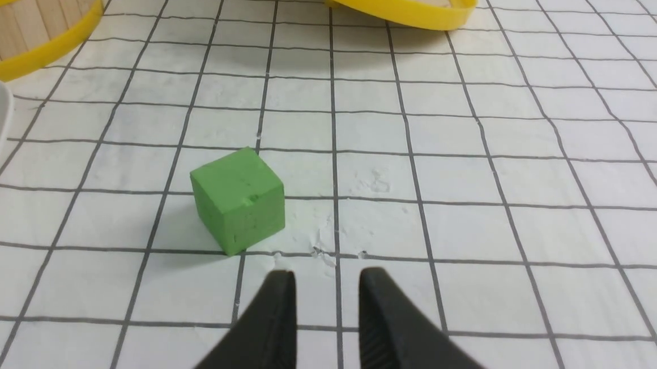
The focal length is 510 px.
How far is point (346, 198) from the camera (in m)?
0.293
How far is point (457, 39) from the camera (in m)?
0.428
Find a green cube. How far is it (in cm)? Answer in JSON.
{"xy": [238, 185], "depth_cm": 24.7}
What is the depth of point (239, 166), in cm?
25.7
